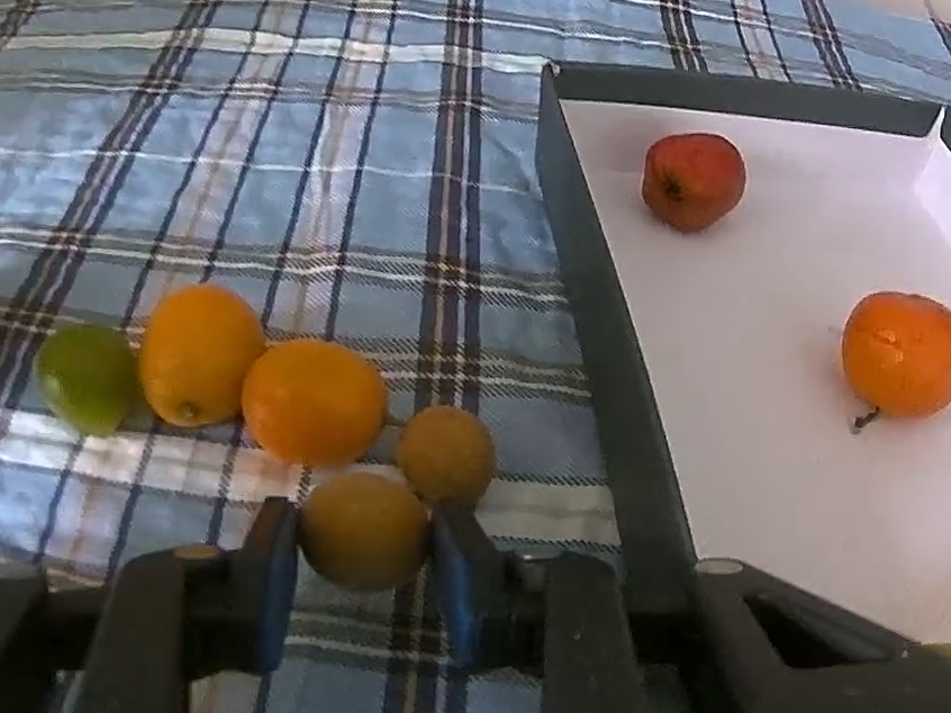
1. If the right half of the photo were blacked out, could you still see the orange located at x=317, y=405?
Yes.
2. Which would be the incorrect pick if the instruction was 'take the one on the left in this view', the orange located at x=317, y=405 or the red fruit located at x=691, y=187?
The red fruit.
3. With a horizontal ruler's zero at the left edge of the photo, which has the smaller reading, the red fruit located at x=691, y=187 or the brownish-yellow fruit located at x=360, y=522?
The brownish-yellow fruit.
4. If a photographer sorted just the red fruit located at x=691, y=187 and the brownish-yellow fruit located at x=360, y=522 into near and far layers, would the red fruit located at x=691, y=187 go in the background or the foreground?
The background.
